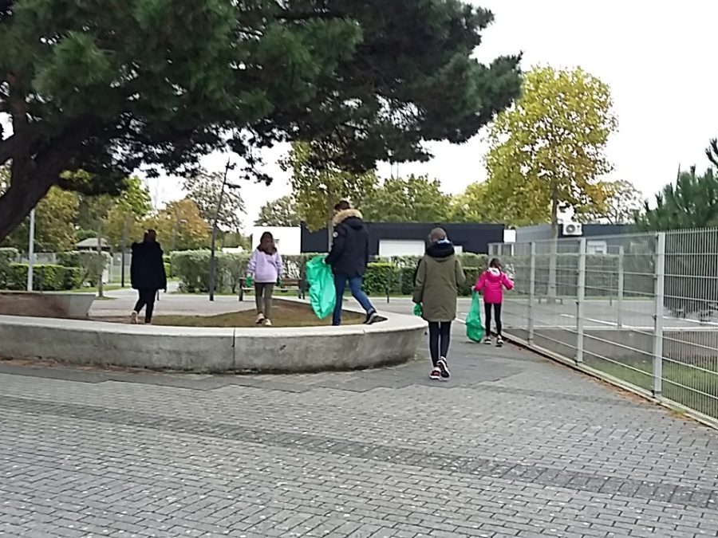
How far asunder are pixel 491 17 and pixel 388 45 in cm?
179

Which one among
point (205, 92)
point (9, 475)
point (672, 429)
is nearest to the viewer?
point (9, 475)

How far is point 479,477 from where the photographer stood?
596 centimetres

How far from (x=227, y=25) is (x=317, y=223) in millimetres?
26651

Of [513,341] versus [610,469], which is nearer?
[610,469]

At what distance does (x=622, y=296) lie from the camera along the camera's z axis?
10.8 metres

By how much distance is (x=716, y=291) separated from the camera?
8231 mm

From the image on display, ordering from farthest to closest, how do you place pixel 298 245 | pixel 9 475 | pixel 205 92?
pixel 298 245
pixel 205 92
pixel 9 475

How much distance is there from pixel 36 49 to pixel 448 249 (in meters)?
4.99

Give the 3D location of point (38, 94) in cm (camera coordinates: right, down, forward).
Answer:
(-339, -185, 936)

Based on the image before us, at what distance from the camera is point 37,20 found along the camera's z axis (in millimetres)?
9094

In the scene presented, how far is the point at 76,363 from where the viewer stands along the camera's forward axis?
10.6 meters

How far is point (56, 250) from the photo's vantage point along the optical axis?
4467 centimetres

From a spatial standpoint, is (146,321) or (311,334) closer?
(311,334)

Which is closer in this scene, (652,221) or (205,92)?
(205,92)

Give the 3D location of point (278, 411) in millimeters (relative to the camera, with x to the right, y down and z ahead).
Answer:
(-722, 1286, 8030)

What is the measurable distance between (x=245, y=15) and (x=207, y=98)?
40.5 inches

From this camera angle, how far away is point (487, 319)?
16412 millimetres

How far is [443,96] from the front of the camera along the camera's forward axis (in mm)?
12701

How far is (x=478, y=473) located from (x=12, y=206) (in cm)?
1027

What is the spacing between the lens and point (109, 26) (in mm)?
9106

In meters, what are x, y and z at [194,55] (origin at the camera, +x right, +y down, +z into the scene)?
(-1.72, -2.23, 9.28)

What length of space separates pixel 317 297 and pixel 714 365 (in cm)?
555
